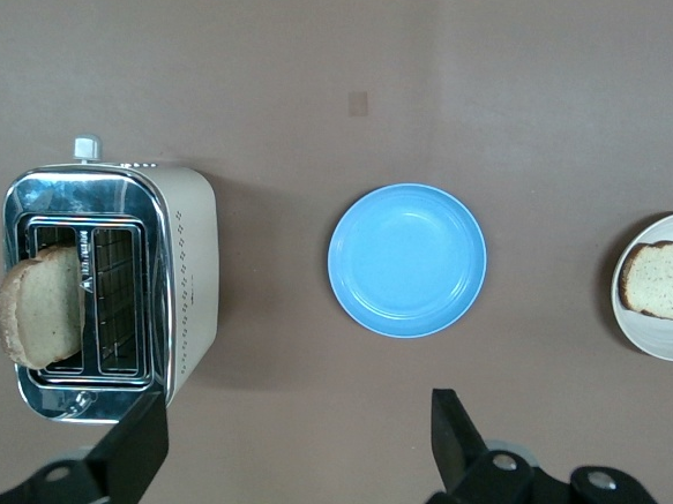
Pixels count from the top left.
Input: Could you check whether the gripper is right or left of the glossy toaster in this image?
Output: right
Input: In which horizontal direction in the image must the rounded slice be moved to line up with the gripper?
Output: right
